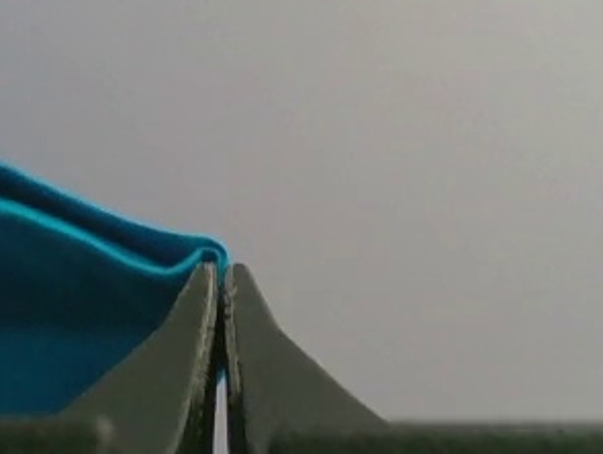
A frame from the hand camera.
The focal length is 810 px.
distance from camera to pixel (375, 189): 0.41 m
range pixel (360, 76) to pixel (534, 270): 0.14 m
pixel (193, 424) depth (from camera): 0.08 m
pixel (105, 97) depth: 0.37 m
est. distance pixel (164, 365) to pixel (426, 203): 0.33 m
pixel (534, 270) depth (from camera): 0.44 m
pixel (426, 203) distance to camera: 0.42 m
Euclidean distance pixel (193, 424) to pixel (105, 97): 0.32 m
